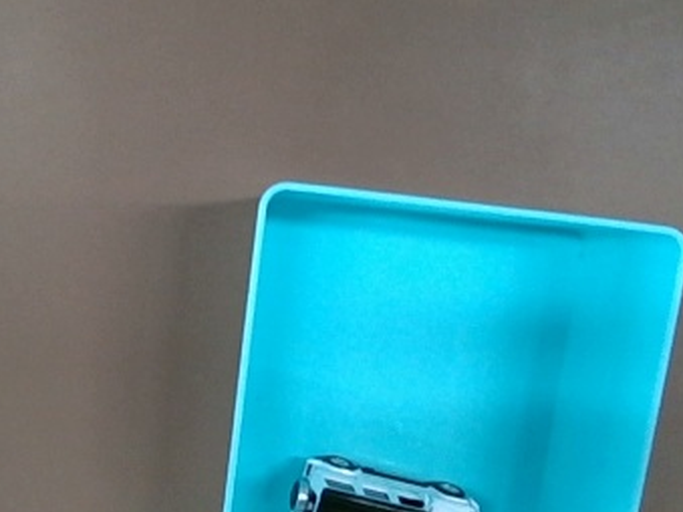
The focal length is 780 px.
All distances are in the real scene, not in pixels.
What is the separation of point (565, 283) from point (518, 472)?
0.13 metres

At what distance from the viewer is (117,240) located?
1.530 feet

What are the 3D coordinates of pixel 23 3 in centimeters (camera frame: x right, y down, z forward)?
(-18.7, -15.0, 44.2)

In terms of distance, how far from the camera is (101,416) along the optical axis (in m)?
0.48

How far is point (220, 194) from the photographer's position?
0.47 m

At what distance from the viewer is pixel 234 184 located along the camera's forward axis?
477 millimetres

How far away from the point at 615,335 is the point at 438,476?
146mm

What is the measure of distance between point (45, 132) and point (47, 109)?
0.01 m

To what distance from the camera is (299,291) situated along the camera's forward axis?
49.6cm

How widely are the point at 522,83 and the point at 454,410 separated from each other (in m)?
0.21

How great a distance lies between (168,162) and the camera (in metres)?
0.47

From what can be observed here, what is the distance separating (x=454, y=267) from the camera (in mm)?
515

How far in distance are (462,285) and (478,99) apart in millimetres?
117

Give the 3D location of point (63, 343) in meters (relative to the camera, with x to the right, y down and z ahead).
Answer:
(-0.174, 0.055, 0.470)

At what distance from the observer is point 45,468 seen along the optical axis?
47.9cm

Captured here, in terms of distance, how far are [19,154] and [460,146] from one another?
271mm

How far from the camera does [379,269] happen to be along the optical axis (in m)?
0.51

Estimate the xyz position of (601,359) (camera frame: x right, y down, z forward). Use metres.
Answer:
(0.155, 0.063, 0.493)
